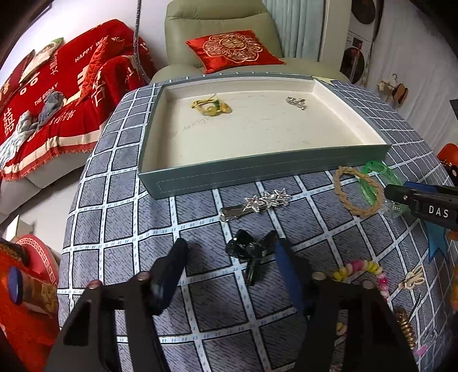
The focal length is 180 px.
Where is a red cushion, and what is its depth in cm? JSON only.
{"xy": [239, 48], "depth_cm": 66.0}
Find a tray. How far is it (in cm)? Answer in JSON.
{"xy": [191, 151], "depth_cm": 18.0}
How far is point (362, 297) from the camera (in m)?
0.053
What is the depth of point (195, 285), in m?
0.110
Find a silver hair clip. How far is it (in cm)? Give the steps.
Pixel: (279, 198)
Endpoints: (219, 213), (288, 194)
Span in the image = sqrt((288 - 219)^2 + (213 - 194)^2) = 72 px
True span: about 6.1 cm
Depth = focal length * true span / span in the image = 180 * 6.1 / 72 = 15.2 cm
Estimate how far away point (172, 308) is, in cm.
10.0
